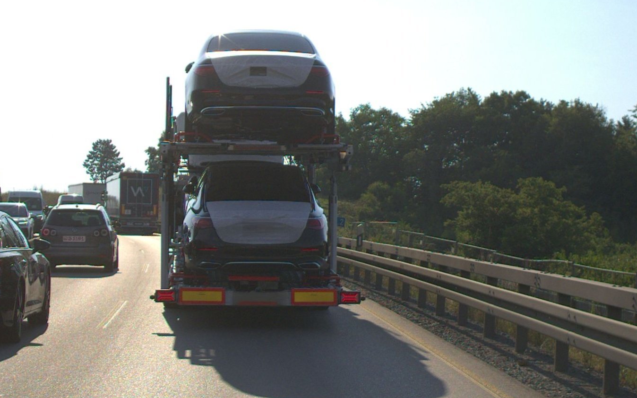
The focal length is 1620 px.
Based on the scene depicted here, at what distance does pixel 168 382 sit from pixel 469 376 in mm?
2838

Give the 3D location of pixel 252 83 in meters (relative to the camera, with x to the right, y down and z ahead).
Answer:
(-0.78, -1.36, 19.19)

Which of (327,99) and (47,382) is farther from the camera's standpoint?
(327,99)

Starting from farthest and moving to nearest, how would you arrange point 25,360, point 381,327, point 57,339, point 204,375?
point 381,327, point 57,339, point 25,360, point 204,375

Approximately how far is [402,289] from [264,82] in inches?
425

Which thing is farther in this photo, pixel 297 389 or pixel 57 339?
pixel 57 339

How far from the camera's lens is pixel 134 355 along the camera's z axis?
16423 mm

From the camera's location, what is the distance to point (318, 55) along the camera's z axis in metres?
19.4

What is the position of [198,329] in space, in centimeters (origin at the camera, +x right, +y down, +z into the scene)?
(-148, 160, 1996)

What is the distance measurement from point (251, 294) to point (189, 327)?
1.47 meters

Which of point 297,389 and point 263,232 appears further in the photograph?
point 263,232

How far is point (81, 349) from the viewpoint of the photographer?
16.9 metres

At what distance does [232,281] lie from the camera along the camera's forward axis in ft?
68.6

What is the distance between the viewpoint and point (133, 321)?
20.9 m

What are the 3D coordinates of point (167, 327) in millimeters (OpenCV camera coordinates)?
(-1846, 1564, 19766)

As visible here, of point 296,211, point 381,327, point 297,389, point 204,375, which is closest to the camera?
point 297,389

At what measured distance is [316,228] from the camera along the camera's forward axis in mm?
19317

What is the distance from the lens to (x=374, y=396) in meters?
13.1

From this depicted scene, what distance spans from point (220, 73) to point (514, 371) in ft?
18.7

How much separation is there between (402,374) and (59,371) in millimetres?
3152

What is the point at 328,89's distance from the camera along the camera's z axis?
761 inches

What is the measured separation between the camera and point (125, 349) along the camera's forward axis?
17053 millimetres

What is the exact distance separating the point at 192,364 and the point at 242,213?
4056 millimetres
